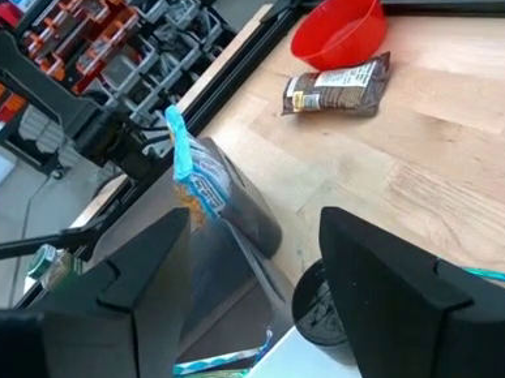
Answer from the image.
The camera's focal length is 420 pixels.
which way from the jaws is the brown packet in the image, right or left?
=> Right.
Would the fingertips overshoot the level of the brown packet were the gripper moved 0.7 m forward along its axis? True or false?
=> True.
